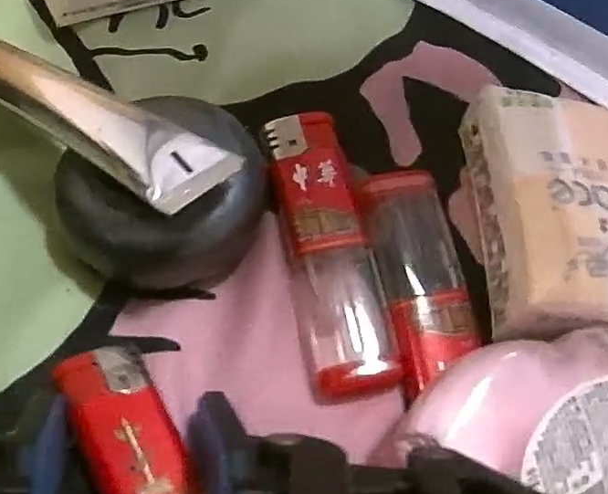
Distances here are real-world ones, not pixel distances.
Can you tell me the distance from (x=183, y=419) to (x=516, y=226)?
3.96 inches

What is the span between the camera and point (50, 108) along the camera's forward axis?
177 mm

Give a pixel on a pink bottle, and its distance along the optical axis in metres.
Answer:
[573,424], 0.145 metres

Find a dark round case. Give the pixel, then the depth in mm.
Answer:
[158,224], 171 mm

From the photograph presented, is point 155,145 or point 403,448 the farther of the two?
point 155,145

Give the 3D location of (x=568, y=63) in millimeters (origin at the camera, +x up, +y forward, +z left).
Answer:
(63, 226, -98)

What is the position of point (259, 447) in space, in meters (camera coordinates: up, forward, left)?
(-0.032, 0.105, 0.006)

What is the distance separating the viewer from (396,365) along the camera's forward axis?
176 millimetres

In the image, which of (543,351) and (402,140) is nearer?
(543,351)

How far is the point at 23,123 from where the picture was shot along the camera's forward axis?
0.21m

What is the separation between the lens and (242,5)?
245mm

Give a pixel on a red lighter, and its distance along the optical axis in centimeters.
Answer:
(127, 442), 14.6 centimeters

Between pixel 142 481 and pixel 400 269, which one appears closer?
pixel 142 481

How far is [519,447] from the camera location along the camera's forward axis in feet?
0.46

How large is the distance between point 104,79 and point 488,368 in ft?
0.51

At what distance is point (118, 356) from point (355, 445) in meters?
0.06

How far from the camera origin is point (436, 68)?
0.24m

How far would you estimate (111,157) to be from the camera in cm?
16.7

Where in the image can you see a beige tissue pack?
(568, 231)

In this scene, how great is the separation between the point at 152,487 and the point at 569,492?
0.09 metres

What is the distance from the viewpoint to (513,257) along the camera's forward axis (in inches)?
7.00
